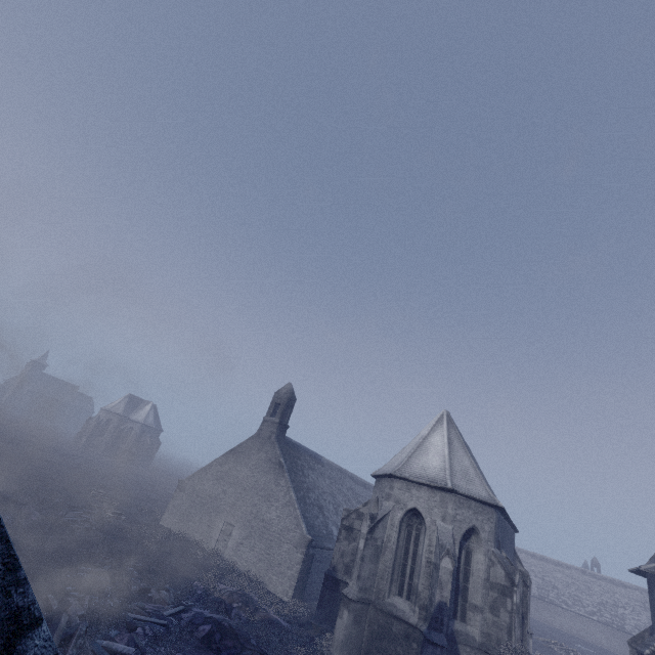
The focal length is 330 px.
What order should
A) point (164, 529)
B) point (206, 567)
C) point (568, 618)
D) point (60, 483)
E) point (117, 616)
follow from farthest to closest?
point (568, 618)
point (60, 483)
point (164, 529)
point (206, 567)
point (117, 616)

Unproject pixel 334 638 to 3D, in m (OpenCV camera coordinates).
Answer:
(0.27, 12.76, 13.45)

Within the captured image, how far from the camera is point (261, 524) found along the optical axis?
22047 millimetres

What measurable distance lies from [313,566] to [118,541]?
11.4 metres

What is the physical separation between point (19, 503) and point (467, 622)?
23139 millimetres

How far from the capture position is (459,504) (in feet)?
49.1

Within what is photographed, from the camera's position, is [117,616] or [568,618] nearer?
[117,616]

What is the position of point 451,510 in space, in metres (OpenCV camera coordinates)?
(5.61, 8.24, 14.77)

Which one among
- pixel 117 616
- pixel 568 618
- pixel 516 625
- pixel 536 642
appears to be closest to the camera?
pixel 117 616

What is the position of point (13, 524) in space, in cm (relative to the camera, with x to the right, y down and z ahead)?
(-1443, 907, 1507)

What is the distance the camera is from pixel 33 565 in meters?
12.4

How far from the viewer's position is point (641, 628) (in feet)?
149

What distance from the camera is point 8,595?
1167 mm

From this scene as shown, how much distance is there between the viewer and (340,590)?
16.4 m

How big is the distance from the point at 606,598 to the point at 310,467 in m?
57.1

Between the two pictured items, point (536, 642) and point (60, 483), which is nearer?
point (60, 483)

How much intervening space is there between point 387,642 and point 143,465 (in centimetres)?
7068

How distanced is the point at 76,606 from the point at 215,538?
14.9 metres

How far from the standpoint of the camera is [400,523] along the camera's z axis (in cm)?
1542

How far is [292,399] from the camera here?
2784 centimetres

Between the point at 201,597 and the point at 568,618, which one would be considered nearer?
the point at 201,597

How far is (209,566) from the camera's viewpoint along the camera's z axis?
64.8 ft

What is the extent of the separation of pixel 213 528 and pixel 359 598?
14.2 meters
